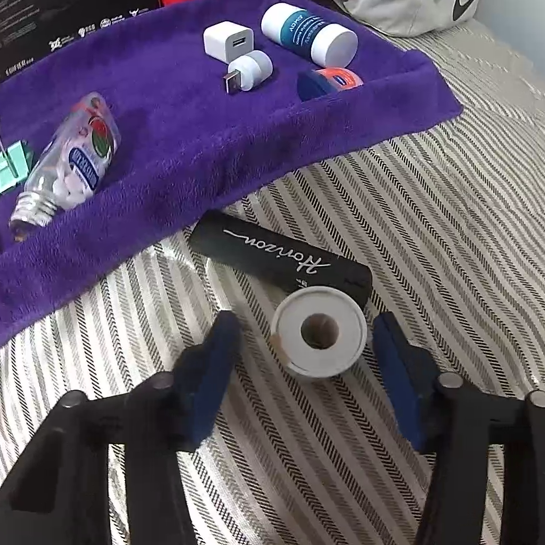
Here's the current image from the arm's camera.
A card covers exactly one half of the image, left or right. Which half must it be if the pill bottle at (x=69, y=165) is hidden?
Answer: Left.
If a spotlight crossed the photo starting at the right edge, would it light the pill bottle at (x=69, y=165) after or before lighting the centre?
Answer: After.
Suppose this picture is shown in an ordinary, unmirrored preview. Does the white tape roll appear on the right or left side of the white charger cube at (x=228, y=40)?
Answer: Right.
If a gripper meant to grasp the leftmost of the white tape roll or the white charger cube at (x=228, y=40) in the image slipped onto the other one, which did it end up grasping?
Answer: The white tape roll.
